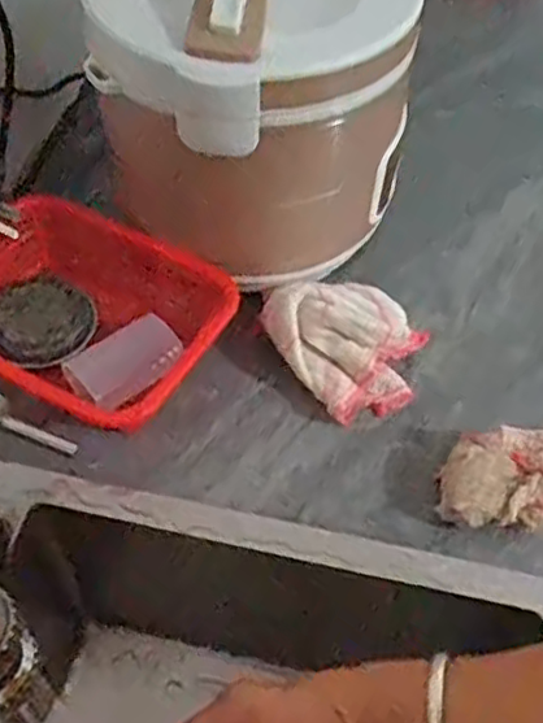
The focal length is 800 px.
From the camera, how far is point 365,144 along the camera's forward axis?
0.553 metres

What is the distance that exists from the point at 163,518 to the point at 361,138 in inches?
11.45

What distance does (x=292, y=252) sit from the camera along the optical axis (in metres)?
0.593

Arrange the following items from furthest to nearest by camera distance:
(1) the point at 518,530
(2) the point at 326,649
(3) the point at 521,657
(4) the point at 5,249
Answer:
(2) the point at 326,649, (4) the point at 5,249, (1) the point at 518,530, (3) the point at 521,657

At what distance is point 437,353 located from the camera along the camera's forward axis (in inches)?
23.77

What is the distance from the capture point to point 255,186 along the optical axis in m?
0.560

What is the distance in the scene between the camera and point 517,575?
508 mm

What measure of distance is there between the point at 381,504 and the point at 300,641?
7.22 inches

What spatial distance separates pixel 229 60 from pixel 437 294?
260 mm

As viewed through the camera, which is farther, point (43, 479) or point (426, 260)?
point (426, 260)

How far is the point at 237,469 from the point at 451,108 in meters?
0.356

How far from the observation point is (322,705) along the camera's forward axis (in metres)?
0.391

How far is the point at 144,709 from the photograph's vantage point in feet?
2.071

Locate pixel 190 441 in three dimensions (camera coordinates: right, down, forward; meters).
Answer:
(-0.057, 0.056, 0.557)

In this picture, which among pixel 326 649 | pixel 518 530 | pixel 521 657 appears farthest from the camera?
pixel 326 649

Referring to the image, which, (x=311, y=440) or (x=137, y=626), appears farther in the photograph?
(x=137, y=626)

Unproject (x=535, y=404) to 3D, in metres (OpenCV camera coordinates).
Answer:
(0.197, 0.032, 0.598)

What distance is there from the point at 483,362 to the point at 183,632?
0.328m

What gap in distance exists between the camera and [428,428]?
0.572m

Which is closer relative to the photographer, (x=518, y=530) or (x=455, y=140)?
(x=518, y=530)

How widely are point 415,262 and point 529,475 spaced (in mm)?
201

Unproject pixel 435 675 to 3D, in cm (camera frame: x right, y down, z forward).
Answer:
(7.9, 15.2, 39.4)

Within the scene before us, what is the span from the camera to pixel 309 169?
1.834 ft
